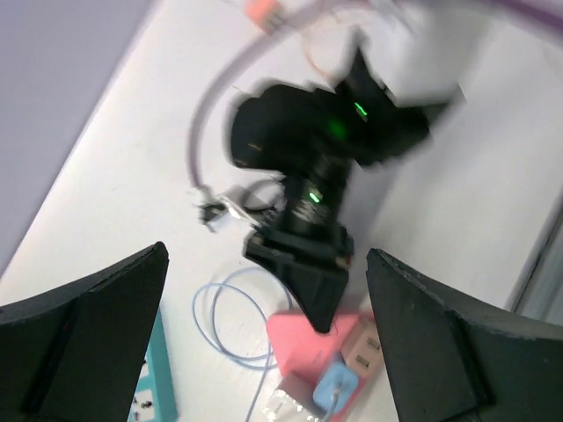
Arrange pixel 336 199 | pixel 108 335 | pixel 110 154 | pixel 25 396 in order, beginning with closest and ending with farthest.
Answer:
pixel 25 396
pixel 108 335
pixel 336 199
pixel 110 154

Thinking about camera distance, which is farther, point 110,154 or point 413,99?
point 110,154

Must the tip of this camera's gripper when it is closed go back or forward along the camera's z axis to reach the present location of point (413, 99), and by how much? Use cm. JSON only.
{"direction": "forward", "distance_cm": 7.2}

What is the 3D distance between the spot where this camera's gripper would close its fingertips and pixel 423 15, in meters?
0.143

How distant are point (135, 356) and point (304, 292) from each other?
0.767ft

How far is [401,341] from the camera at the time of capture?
10.6 centimetres

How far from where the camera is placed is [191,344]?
1.479ft

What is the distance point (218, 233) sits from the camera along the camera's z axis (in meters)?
0.473

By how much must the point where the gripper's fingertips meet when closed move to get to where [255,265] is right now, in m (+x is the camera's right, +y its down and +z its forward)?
(-0.026, 0.050, 0.293)

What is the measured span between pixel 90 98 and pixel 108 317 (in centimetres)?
63.9

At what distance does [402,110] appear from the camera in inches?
8.95

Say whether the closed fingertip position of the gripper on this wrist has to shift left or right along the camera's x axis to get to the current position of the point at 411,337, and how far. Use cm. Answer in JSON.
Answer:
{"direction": "right", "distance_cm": 4.3}

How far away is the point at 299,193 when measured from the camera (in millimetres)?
305

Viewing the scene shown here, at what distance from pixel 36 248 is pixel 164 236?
0.279 metres

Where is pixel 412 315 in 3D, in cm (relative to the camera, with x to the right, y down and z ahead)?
(3.8, 2.9, 9.8)

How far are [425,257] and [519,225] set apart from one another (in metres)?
0.096

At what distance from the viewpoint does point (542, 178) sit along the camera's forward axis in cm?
34.9

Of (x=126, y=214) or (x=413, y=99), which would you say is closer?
(x=413, y=99)

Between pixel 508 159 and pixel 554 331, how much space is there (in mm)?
362

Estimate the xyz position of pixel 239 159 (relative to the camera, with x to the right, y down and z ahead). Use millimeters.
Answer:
(-32, -42, 270)

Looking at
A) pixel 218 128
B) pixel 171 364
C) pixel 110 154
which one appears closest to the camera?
pixel 171 364

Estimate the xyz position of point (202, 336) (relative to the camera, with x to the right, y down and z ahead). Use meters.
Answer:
(-0.101, 0.160, 0.447)

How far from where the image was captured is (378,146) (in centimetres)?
25.5

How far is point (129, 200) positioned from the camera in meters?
0.546

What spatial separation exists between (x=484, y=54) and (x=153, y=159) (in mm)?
475

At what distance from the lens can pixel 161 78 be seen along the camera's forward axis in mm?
583
